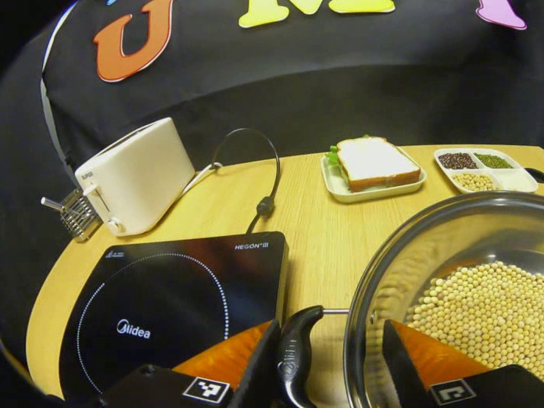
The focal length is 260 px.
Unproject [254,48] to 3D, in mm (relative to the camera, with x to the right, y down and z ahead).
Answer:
(-66, -376, 444)

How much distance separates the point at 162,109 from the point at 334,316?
24.08 inches

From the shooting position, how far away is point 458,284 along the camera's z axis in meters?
0.15

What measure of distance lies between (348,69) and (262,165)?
288 mm

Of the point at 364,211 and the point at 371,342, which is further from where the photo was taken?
the point at 364,211

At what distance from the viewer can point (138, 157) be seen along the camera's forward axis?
0.36 meters

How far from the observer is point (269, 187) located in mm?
415

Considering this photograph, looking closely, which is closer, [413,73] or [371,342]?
[371,342]

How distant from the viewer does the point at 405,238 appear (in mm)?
149

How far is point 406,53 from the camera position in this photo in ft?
1.25

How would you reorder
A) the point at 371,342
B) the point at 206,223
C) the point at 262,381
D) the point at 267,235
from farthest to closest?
the point at 206,223 → the point at 267,235 → the point at 371,342 → the point at 262,381

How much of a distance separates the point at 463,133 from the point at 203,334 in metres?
0.65

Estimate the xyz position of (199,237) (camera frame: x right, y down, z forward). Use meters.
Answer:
(-0.104, 0.050, 0.341)

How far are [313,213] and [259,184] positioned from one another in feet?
0.49

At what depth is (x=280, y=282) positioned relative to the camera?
0.18 m

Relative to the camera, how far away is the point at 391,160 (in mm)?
315

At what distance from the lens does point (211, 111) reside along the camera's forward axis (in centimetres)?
53.2

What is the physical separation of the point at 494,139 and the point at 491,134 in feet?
0.06

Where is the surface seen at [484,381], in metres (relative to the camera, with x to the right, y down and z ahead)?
(0.067, 0.070, 0.040)

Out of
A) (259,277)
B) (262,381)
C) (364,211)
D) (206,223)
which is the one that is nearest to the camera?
(262,381)

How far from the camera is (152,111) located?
1.790ft

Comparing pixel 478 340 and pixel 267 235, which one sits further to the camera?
pixel 267 235

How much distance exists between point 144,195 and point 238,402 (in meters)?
0.39
